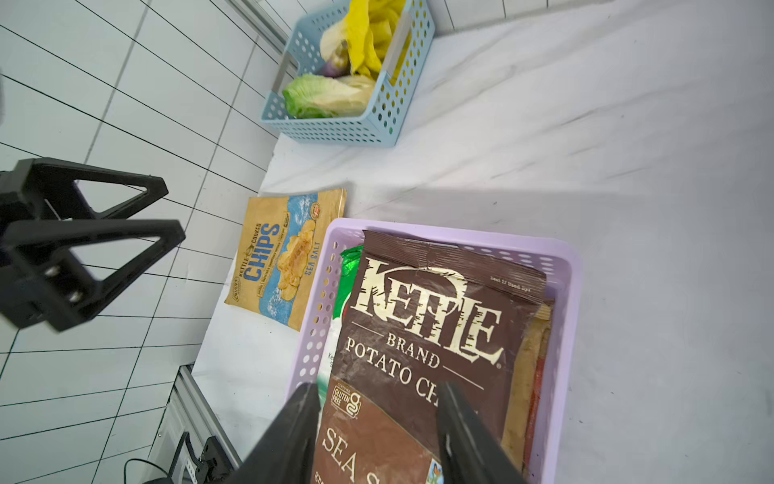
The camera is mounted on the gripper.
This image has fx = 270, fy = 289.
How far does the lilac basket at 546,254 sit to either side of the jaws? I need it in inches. For the lilac basket at 546,254: 4.9 inches right.
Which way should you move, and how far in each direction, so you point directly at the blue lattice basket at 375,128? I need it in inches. 0.2 inches left and 2.1 inches up should do it.
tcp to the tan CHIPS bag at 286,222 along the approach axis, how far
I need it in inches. Something like 15.6 inches.
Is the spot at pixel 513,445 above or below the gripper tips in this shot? The spot at pixel 513,445 appears below the gripper tips in the shot.
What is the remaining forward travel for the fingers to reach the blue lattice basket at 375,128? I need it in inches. 13.0 inches.
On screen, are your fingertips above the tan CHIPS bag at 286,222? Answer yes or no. No.
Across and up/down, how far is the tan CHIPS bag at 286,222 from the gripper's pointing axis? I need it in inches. The alignment correction needed for the tan CHIPS bag at 286,222 in the gripper's frame is 6.7 inches left and 4.1 inches down.
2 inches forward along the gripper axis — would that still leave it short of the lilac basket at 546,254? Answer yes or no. Yes.
